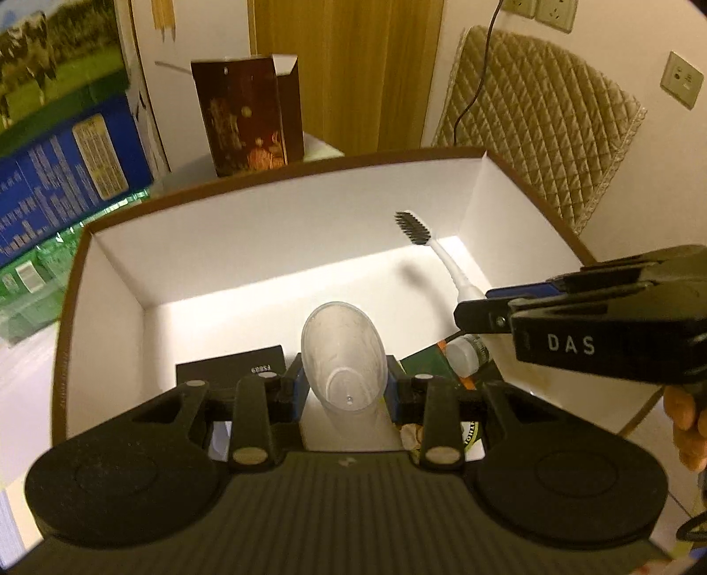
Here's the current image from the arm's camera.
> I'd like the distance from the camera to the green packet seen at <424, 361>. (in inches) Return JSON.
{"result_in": 10.1}
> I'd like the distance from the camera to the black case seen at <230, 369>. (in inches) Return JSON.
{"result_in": 8.1}
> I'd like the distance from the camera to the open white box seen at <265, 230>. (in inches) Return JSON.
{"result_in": 10.2}
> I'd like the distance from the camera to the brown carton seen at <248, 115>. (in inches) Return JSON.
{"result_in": 12.4}
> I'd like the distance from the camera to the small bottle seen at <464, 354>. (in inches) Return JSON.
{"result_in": 9.3}
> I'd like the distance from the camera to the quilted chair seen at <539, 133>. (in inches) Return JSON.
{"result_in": 21.8}
